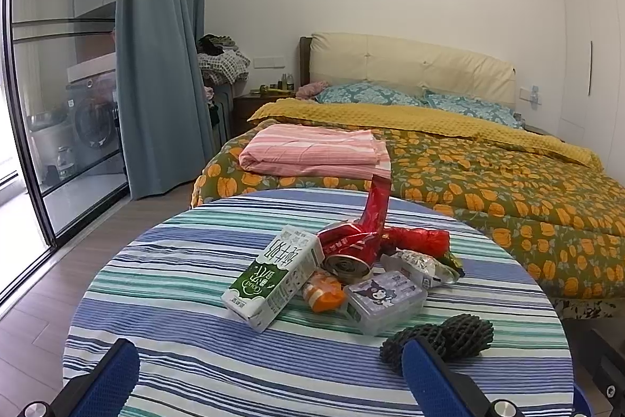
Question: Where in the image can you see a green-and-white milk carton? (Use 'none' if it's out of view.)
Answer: (274, 277)

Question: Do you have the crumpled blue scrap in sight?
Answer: No.

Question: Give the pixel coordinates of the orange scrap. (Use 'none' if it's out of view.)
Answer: (322, 294)

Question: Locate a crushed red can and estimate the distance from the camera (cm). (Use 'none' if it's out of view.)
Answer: (346, 252), 35.7 centimetres

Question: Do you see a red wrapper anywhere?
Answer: Yes.

